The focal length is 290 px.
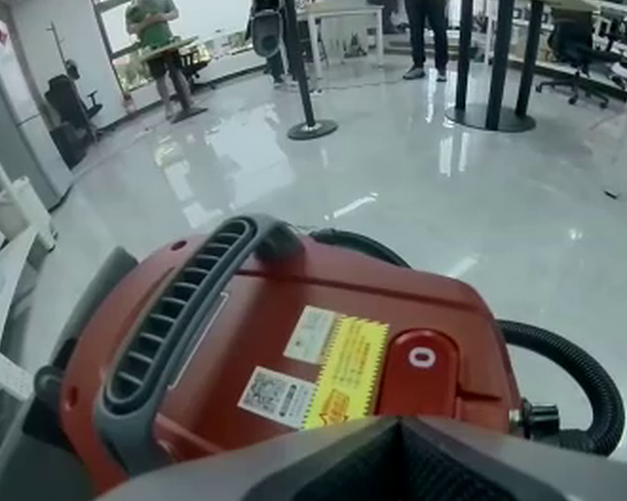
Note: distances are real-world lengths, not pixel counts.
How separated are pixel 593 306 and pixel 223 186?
4.654ft

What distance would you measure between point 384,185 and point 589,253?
724 millimetres

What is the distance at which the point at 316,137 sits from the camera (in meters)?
1.54

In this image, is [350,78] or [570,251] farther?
[350,78]

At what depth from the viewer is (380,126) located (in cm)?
151.4

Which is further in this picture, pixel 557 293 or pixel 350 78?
pixel 350 78

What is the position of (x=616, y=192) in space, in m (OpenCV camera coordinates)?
(1.100, -0.270, 0.694)

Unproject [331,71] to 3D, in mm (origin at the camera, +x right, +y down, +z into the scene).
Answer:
(121, -2229, 3379)

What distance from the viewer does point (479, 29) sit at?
351.6 centimetres

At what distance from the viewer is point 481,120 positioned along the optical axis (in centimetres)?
137.2

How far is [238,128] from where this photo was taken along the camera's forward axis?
80.75 inches

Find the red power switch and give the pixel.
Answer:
[420,357]

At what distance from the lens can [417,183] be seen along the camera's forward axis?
1.00 meters

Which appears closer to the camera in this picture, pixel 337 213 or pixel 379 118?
pixel 337 213

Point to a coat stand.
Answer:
(289,2)

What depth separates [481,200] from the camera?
84.4cm

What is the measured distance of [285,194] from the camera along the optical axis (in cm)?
112.0

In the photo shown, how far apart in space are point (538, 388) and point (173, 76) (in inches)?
144.87

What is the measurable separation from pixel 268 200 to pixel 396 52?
4.75 metres
